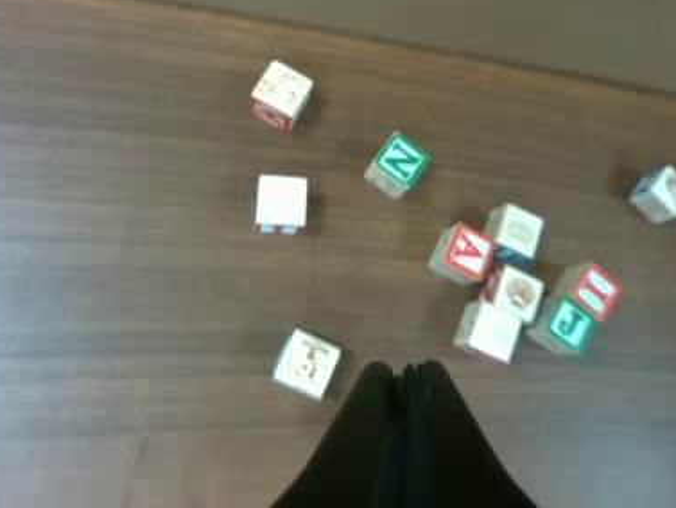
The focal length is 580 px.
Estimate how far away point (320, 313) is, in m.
0.382
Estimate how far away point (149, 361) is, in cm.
34.7
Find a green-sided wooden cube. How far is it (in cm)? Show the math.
Position in the image: (397, 167)
Edges: (381, 190), (413, 144)
Size in the image = √((413 − 381)² + (190 − 144)²) = 56 px
Physical size ≈ 3.8 cm
Distance from the camera = focal length × physical size ÷ size in the image = 580 × 3.8 ÷ 56 = 39.4 cm
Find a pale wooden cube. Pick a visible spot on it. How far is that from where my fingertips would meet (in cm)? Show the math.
Where the fingertips would meet: at (402, 393), depth ≈ 9.5 cm
Pale wooden cube: at (309, 356), depth ≈ 34.4 cm
Ahead = object depth − fingertip depth = 34.4 − 9.5 = 24.9 cm
Right of the fingertips ≈ -5.8 cm
Down from the fingertips ≈ 6.6 cm
Straight-line distance = √(ahead² + right² + down²) = √(24.9² + (-5.8)² + 6.6²) = 26.4 cm
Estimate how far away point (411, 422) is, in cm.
7.2
